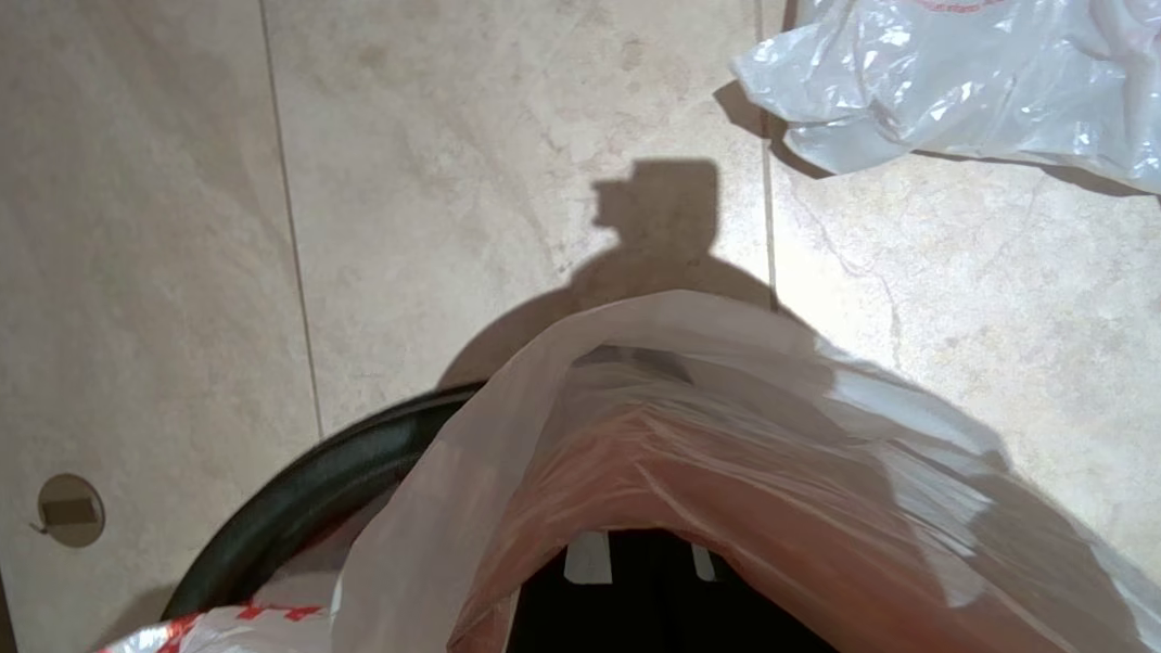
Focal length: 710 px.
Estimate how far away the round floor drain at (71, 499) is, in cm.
56.2
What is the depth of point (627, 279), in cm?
42.4
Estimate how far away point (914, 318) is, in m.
0.394
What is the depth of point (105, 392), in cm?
51.1
